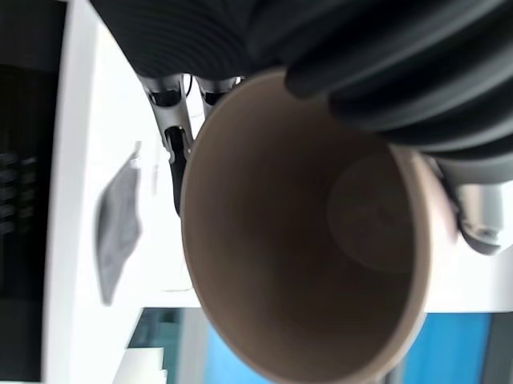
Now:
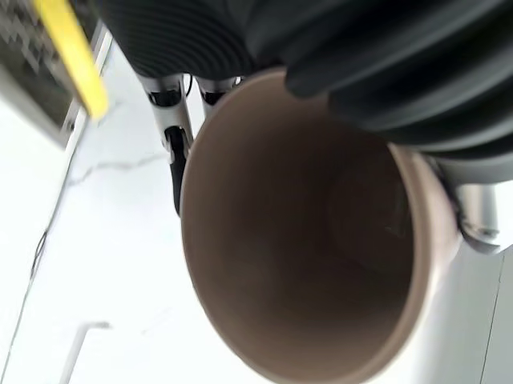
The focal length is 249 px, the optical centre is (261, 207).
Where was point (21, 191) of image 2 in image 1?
[144, 132]
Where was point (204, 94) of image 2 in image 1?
on the gripper
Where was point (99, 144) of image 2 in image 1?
hidden
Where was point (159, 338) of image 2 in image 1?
hidden
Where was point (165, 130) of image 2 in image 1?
on the gripper
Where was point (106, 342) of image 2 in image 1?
hidden
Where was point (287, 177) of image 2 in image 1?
moved
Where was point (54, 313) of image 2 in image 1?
[166, 227]
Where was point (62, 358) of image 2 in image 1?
[175, 257]
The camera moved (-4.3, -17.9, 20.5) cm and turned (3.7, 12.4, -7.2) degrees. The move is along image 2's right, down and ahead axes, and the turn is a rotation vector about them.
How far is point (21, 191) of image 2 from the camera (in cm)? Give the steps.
Same point in image 1: (144, 132)
Lens distortion: small
Corrected for the turn = (144, 132) rotated by (-3.7, -12.4, 7.2) degrees = (84, 121)
Parallax in y = 121 - 191 = -70 px
Pixels from centre = 121 - 207 = -86 px
Depth = (focal length * move down - pixels from centre * move ahead) / parallax = (249 * (-17.9) - (-86) * 20.5) / (-70) = (-4457.1 - (-1763)) / (-70) = -2694.1 / (-70) = 38.5 cm
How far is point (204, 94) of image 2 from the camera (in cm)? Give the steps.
Same point in image 1: it moves with the camera, so can't triangulate
Depth ~ 11.7 cm
